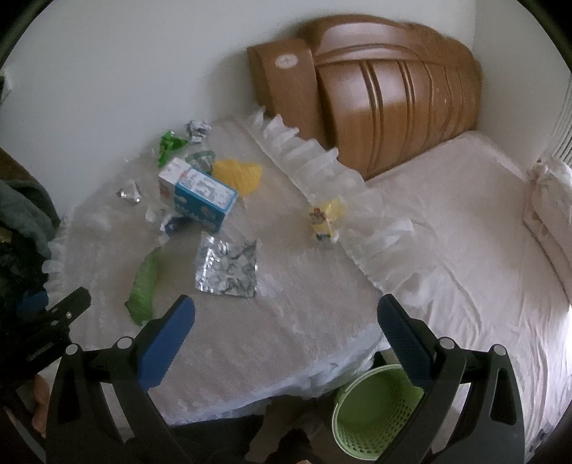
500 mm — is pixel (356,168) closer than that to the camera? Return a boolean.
false

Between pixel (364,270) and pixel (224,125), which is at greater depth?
pixel (224,125)

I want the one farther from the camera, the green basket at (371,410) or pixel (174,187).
the green basket at (371,410)

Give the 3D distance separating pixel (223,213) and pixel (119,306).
232 mm

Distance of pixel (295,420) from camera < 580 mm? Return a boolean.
false

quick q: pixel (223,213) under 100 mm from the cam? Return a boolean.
false

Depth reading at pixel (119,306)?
263 mm

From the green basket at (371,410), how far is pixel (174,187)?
799 mm

